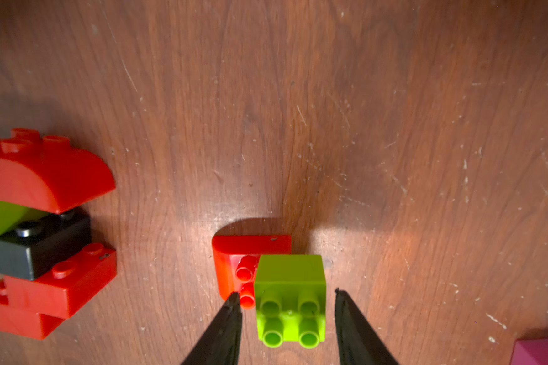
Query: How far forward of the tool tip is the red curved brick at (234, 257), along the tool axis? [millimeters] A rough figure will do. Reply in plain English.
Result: Still 23 millimetres.
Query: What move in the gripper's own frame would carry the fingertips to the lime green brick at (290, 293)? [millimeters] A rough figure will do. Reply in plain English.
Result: Move 1 millimetre to the left, 11 millimetres up and 3 millimetres back.
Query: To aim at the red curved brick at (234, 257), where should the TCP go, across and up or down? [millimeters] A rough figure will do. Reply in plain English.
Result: 31 millimetres to the left and 4 millimetres up.
